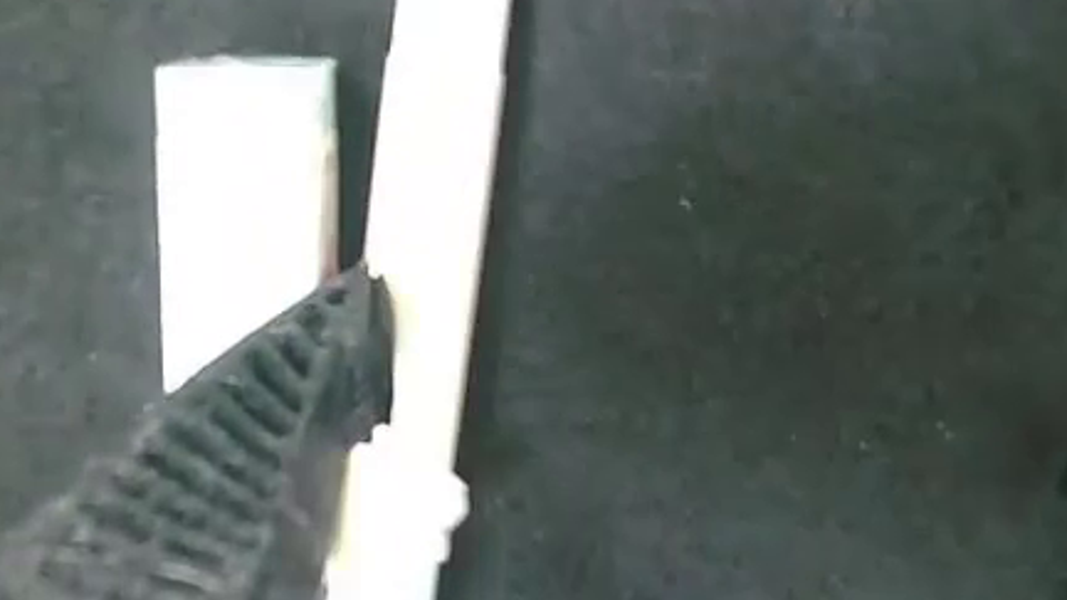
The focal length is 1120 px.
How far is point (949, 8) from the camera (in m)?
0.12
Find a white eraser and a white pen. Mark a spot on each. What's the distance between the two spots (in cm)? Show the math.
White eraser: pixel (245, 216), depth ≈ 12.2 cm
White pen: pixel (430, 225), depth ≈ 12.6 cm
Offset across the image ≈ 2.0 cm
Depth offset = 12.6 - 12.2 = 0.4 cm
Total distance = sqrt(offset across the image^2 + depth offset^2) = sqrt(2.0^2 + 0.4^2) = 2.0 cm
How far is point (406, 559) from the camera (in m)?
0.14
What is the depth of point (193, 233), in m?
0.12
